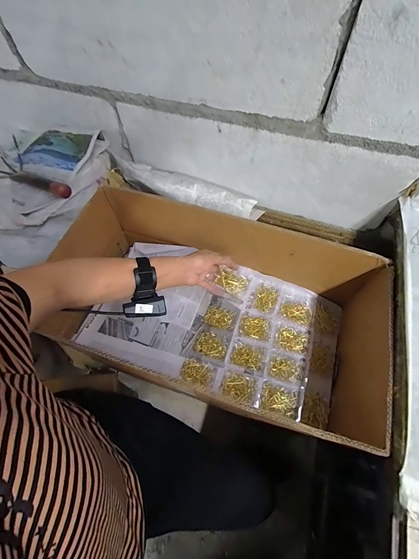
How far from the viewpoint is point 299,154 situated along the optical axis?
0.50m

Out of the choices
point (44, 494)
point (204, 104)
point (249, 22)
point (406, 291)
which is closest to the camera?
point (44, 494)

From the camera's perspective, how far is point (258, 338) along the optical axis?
0.60 metres

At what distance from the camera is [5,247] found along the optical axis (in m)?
0.57

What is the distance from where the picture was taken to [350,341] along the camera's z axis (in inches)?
22.90

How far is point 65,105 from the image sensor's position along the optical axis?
602mm

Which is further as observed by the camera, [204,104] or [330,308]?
[330,308]

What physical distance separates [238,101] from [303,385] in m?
0.56

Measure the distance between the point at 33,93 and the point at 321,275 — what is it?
2.542 feet

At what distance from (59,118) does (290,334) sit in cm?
76.1

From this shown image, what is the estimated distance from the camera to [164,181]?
0.60 meters

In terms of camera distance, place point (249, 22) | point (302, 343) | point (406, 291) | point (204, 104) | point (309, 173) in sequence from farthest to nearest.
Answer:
point (302, 343), point (309, 173), point (204, 104), point (406, 291), point (249, 22)

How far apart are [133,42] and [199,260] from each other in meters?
0.38

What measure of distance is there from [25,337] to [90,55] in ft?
1.69

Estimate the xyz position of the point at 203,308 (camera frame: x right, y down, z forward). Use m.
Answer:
(-0.015, 0.069, 0.637)

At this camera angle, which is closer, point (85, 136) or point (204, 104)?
point (204, 104)

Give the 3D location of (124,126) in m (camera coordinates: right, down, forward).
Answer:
(-0.189, -0.340, 0.586)

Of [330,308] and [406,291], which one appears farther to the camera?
[330,308]

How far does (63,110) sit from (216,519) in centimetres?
93.4

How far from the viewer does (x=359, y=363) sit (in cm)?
54.6

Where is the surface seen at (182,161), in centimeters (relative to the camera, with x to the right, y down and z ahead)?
(-6.2, -27.4, 61.3)

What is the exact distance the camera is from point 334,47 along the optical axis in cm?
36.0

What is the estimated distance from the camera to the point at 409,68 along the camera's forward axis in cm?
35.3
